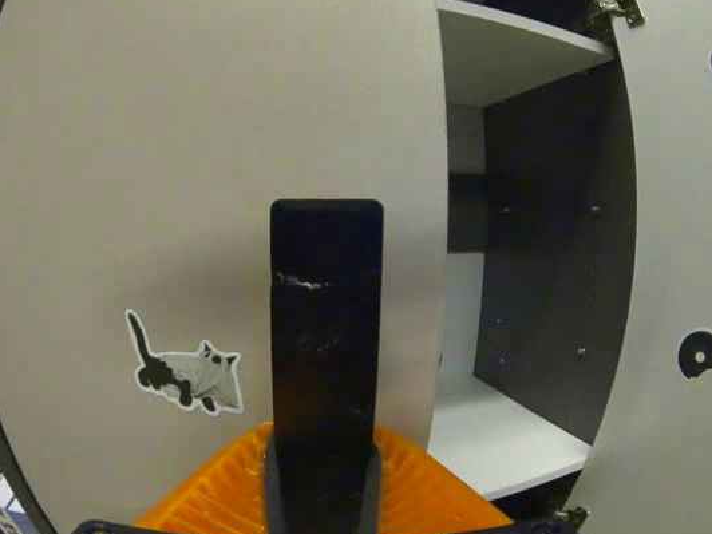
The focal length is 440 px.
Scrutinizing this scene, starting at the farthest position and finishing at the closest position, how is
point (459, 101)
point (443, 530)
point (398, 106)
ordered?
point (459, 101), point (398, 106), point (443, 530)

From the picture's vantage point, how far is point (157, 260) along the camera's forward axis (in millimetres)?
147

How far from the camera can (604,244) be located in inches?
13.77

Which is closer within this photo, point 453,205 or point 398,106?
point 398,106

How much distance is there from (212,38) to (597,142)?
34.9 centimetres

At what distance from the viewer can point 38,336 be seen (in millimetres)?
137

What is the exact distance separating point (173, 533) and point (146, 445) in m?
0.10

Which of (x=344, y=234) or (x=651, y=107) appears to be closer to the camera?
(x=344, y=234)

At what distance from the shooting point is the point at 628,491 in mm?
278

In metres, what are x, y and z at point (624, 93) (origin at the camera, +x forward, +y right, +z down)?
(0.291, 0.239, -0.164)

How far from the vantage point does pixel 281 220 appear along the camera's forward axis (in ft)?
0.38

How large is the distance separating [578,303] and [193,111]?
0.39 metres

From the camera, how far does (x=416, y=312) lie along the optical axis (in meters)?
0.17

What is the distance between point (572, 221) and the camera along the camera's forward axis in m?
0.39

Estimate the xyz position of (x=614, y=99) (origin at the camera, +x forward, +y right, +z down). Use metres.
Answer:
(0.304, 0.236, -0.162)

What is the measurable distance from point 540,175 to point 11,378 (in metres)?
0.48

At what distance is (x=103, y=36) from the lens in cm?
12.5

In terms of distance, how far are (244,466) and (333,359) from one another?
4.7 cm

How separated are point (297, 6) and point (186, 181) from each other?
9.5cm

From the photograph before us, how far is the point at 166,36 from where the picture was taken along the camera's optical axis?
13.3 cm

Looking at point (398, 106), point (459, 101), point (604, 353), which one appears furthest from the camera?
point (459, 101)

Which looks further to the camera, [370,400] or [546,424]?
[546,424]

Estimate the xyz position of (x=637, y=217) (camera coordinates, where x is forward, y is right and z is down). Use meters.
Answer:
(0.304, 0.240, -0.042)
